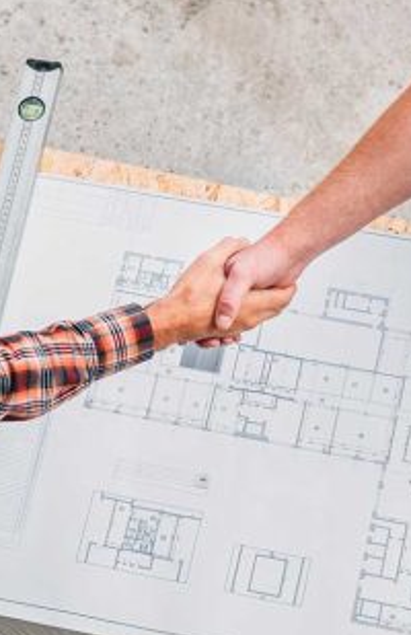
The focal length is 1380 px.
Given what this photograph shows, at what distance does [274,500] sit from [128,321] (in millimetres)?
427

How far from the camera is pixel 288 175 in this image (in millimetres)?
3224

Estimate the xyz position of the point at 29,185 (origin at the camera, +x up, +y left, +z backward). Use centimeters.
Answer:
(22, 30, -232)

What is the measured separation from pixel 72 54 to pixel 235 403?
1.37 meters

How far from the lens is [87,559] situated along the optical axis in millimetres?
2180

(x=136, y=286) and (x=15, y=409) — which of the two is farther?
(x=136, y=286)

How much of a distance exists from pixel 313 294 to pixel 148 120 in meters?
1.12

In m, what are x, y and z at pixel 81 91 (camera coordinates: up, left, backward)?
(0.54, 0.30, -3.27)

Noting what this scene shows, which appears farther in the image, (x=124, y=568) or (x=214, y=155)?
(x=214, y=155)

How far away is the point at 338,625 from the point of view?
2.12 metres

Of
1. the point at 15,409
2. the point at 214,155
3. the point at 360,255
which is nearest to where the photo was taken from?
the point at 15,409

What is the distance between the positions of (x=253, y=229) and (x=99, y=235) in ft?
0.86

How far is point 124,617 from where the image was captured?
2145 millimetres

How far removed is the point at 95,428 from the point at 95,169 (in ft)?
1.48

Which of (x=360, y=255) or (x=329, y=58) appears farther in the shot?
(x=329, y=58)

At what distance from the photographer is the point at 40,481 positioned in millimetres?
2227

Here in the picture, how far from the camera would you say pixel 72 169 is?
7.77 feet

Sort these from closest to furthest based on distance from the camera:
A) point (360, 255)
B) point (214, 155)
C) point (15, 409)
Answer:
point (15, 409) < point (360, 255) < point (214, 155)

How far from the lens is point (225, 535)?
85.6 inches

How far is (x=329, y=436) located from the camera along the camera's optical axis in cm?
220

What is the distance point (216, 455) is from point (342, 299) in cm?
33

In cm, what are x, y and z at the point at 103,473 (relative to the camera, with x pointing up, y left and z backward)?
(-25, 16, -223)

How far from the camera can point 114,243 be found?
7.64 feet
